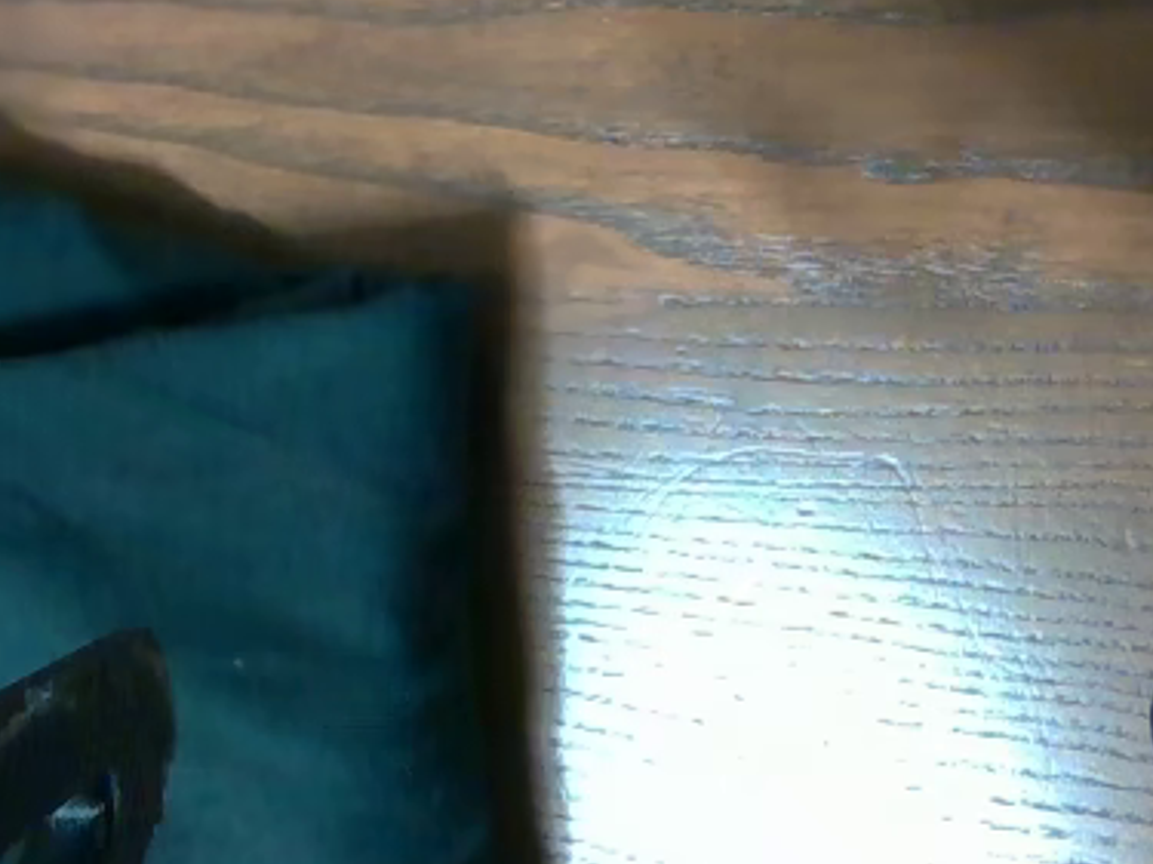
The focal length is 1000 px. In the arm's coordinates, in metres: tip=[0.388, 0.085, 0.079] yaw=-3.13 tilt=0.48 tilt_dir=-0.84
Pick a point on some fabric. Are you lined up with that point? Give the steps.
Fabric: pixel (161, 453)
Spot straight below the gripper: (817, 499)
Offset right in the picture ≈ -0.119 m
Offset up in the picture ≈ 0.005 m
Picture right, in the arm's axes = (cos(yaw), sin(yaw)) = (cos(-3.13), sin(-3.13)) = (-1.000, -0.012)
Picture up, in the arm's axes = (-sin(yaw), cos(yaw)) = (0.012, -1.000)
Move = offset right * picture right + offset up * picture up = -0.119 * (-1.000, -0.012) + 0.005 * (0.012, -1.000) = (0.119, -0.004) m
New position = tip + move = (0.388, 0.085) + (0.119, -0.004) = (0.507, 0.081) m
Distance to move = sqrt(0.119^2 + (-0.004)^2) = 0.119 m
Lined up (within 0.02 m)? 0.119 >= 0.02, so no
